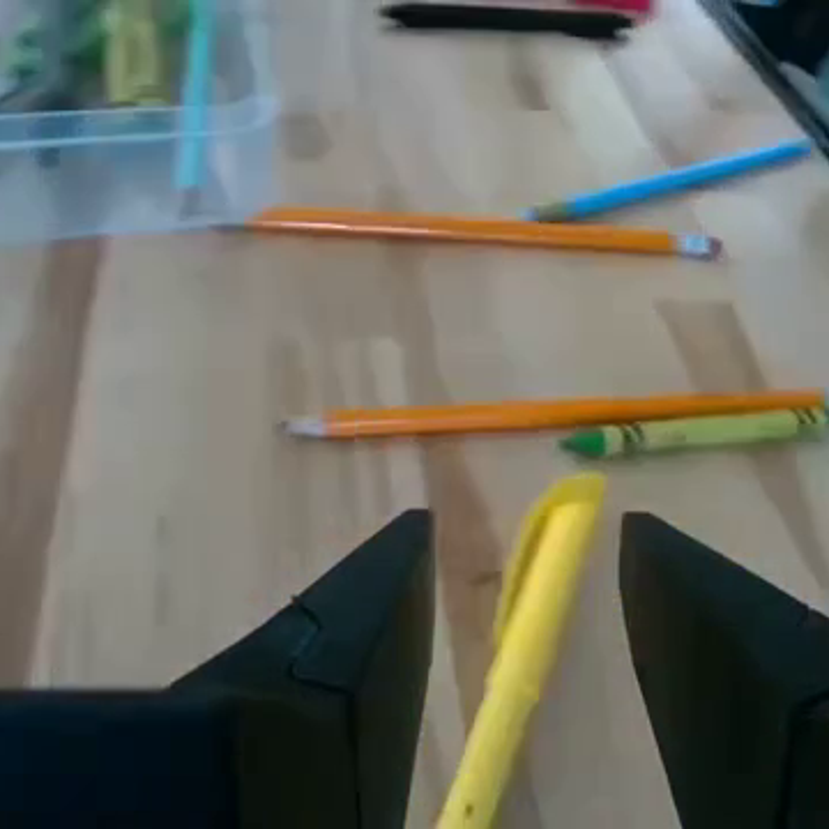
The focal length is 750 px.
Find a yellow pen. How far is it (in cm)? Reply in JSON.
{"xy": [540, 588], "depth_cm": 17.7}
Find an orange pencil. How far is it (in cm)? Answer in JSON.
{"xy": [411, 422], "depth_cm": 20.6}
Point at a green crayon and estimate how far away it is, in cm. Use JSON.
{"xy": [738, 429], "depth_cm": 22.6}
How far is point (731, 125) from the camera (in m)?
0.361
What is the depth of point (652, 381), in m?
0.240
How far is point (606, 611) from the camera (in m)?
0.185
